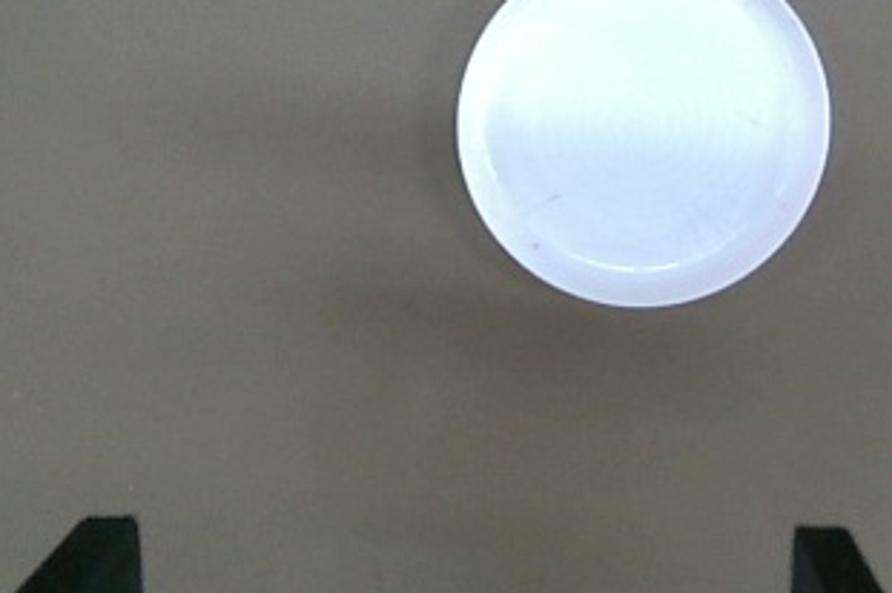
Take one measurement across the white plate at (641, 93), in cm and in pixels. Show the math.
Physical size ≈ 18.4 cm
Edge pixels: (457, 123), (827, 123)
Apparent size = 827 - 457 = 370 px
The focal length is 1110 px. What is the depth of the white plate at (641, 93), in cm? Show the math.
Distance from the camera = focal length × physical size / apparent size = 1110 × 18.4 / 370 = 55.2 cm
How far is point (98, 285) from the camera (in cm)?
57.9
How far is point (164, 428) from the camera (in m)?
0.594
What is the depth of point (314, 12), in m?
0.555
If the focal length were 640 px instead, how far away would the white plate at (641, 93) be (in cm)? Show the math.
Distance from the camera = focal length × physical size / apparent size = 640 × 18.4 / 370 = 31.8 cm
